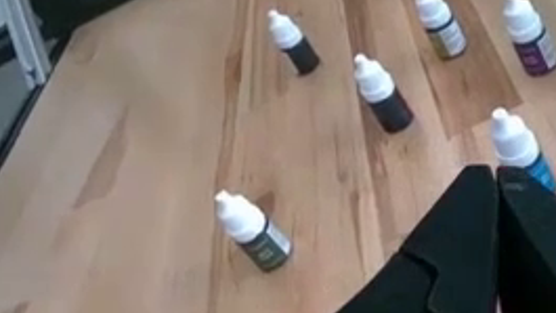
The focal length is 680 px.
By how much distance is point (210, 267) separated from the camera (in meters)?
0.384

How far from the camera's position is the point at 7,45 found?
0.795 m

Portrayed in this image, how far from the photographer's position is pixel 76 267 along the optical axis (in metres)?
0.456

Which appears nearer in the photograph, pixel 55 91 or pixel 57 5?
pixel 55 91

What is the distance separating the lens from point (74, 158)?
1.875ft

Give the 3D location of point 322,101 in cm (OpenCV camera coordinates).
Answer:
(2.9, -3.5, 43.9)

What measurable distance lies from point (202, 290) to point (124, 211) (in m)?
0.119

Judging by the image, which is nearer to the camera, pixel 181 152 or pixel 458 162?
pixel 458 162

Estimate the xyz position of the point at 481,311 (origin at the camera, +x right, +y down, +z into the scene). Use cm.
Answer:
(1.8, 1.4, 6.1)

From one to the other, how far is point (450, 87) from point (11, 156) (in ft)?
1.353

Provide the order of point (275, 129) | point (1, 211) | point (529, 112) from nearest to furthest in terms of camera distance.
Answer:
point (529, 112) → point (275, 129) → point (1, 211)

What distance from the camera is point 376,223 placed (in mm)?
335

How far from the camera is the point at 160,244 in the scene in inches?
16.66

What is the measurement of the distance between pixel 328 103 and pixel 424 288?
371mm

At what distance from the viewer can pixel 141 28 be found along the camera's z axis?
2.334 feet

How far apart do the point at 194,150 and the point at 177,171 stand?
0.019m

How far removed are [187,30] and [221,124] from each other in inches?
7.45

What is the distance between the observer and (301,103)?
1.479 feet

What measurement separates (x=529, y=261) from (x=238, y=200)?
0.267 meters

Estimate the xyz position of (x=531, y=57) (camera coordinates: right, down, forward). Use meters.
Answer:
(0.131, -0.050, 0.334)

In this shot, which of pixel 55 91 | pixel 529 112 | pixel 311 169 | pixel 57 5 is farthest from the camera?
pixel 57 5

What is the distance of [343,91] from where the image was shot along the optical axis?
1.421 ft
